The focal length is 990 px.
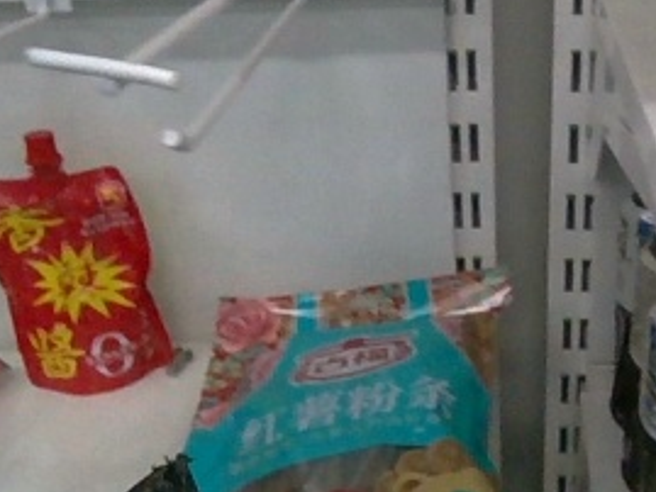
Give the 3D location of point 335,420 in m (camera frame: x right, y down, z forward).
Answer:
(0.005, 0.096, 0.540)

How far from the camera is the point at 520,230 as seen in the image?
0.688 meters

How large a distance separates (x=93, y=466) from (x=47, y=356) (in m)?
0.095

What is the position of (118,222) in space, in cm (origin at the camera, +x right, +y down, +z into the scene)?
(-12.6, -1.4, 63.6)

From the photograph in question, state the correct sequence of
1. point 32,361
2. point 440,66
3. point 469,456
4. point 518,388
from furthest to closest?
point 518,388 → point 32,361 → point 440,66 → point 469,456

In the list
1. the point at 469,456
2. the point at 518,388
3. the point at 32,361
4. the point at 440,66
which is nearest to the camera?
the point at 469,456

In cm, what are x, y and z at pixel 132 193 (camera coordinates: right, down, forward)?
(-12.4, -3.3, 66.9)

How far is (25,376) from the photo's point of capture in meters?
0.700

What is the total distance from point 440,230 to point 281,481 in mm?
227

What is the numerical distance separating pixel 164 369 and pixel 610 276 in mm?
313

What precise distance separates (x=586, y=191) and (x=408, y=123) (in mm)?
126

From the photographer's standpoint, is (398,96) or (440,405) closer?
(440,405)

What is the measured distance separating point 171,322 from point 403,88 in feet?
0.762

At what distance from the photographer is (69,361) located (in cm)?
66.6

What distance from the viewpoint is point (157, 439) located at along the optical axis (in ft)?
2.040

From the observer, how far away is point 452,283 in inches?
26.15

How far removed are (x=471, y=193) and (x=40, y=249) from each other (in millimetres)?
272

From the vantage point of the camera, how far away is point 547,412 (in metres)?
0.728

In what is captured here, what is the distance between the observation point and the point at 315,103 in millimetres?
631

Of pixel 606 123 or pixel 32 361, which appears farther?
pixel 32 361

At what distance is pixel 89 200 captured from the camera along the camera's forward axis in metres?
0.625

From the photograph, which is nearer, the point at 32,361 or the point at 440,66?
the point at 440,66

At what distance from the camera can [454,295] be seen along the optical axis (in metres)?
0.655
